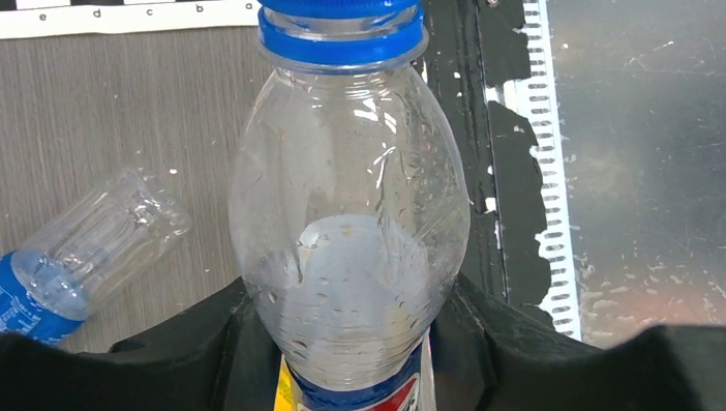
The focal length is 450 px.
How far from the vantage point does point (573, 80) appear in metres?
0.400

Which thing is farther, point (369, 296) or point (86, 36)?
point (86, 36)

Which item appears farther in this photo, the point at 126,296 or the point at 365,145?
the point at 126,296

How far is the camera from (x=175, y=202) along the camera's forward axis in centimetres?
32.4

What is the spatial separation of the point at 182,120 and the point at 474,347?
32.5cm

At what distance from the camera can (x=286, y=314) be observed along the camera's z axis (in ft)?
0.306

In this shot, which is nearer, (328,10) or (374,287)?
(328,10)

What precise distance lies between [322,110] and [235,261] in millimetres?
294

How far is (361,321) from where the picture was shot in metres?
0.092

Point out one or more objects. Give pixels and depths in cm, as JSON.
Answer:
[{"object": "bottle", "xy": [348, 206], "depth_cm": 8.2}]

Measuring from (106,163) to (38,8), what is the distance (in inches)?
4.82

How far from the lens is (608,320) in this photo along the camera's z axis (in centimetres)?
40.1

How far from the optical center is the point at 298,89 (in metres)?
0.078

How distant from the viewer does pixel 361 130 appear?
8.0cm

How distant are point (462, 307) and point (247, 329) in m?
0.045

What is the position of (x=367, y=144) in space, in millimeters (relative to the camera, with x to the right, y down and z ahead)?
(1, -11, 80)

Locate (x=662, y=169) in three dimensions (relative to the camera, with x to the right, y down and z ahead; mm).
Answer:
(279, -34, 413)

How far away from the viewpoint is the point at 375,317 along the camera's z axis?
0.303ft
